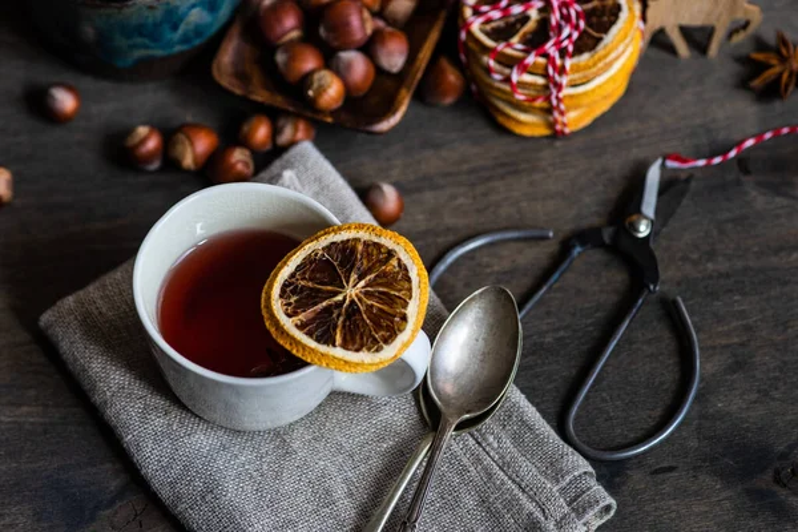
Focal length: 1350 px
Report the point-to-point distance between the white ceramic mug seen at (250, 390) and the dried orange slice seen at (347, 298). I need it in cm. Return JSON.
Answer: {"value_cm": 5}
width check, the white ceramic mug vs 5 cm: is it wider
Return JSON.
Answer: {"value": true}
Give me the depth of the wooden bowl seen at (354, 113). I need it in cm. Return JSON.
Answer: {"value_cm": 63}
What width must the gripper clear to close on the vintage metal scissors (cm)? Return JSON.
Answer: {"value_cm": 11}
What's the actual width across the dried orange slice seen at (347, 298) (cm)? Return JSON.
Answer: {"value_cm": 6}
